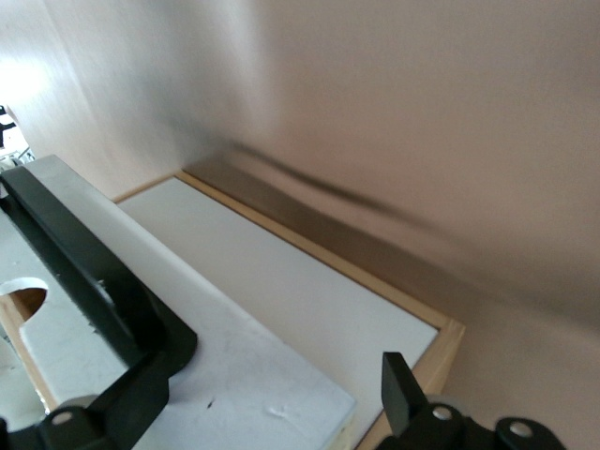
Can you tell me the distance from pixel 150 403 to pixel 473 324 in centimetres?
18.9

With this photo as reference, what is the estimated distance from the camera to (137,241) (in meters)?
0.218

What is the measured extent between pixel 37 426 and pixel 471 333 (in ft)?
0.740

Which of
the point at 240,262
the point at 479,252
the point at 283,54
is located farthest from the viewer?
the point at 240,262

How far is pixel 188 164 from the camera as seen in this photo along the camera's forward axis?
40.1 centimetres

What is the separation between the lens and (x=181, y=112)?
355mm

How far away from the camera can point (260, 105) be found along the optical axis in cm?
26.4

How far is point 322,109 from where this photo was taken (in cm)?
22.4

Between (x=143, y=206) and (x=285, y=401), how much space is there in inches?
10.56

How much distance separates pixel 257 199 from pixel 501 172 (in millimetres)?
215

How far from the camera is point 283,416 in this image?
14.1 centimetres

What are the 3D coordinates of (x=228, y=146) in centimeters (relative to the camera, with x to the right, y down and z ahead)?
(-6.6, -7.1, 32.5)

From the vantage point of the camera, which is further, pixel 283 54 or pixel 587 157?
pixel 283 54

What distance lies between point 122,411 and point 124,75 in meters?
0.397

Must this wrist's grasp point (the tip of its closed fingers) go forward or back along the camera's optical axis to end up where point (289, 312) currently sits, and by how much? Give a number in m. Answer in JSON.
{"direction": "forward", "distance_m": 0.084}

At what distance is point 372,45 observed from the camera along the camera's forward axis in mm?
180

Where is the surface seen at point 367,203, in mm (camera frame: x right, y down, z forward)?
(43, -15, 238)

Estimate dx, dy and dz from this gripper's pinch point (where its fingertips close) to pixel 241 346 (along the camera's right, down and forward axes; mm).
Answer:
(-17, -5, 0)

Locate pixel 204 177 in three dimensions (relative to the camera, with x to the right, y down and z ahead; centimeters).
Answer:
(-10.4, -5.2, 38.9)

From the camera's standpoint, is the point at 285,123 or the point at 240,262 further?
the point at 240,262

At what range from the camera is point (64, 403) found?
0.108 meters

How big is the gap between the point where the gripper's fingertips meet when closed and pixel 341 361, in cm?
6.8

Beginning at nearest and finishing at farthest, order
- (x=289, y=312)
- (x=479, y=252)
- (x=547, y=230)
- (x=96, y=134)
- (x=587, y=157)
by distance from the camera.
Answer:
(x=587, y=157) → (x=547, y=230) → (x=479, y=252) → (x=289, y=312) → (x=96, y=134)

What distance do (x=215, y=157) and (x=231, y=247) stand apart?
0.101m

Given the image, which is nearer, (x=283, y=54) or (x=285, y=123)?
(x=283, y=54)

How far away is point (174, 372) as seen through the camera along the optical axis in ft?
0.501

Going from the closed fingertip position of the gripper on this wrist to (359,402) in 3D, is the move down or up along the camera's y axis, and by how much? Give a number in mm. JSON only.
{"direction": "down", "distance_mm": 37}
